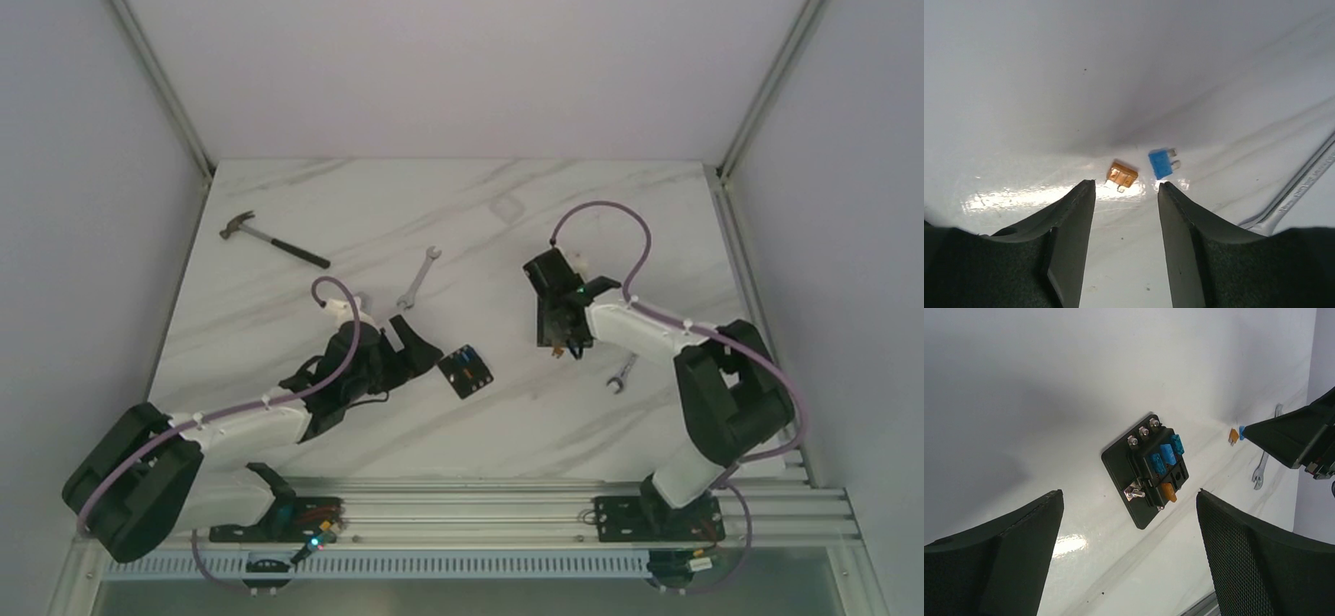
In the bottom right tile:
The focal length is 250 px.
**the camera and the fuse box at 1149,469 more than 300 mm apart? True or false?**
false

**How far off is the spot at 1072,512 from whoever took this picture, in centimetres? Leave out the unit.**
18.1

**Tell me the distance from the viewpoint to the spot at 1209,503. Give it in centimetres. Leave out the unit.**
12.5

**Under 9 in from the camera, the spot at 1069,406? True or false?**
true

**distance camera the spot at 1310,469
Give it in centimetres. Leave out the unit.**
24.3

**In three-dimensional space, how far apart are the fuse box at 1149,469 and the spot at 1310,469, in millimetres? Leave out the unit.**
166

